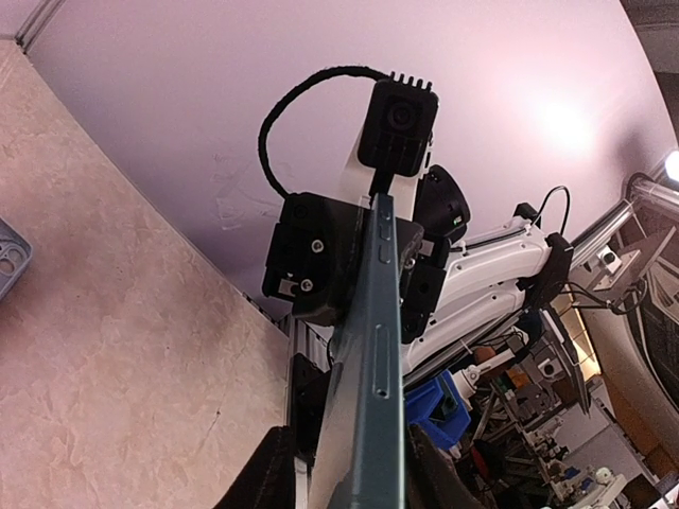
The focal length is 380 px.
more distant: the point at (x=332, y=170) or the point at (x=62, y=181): The point at (x=332, y=170)
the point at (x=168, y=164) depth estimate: 22.1 inches
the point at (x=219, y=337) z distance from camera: 17.7 inches
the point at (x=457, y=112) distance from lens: 22.3 inches
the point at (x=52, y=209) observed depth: 12.5 inches
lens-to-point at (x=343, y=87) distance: 21.2 inches
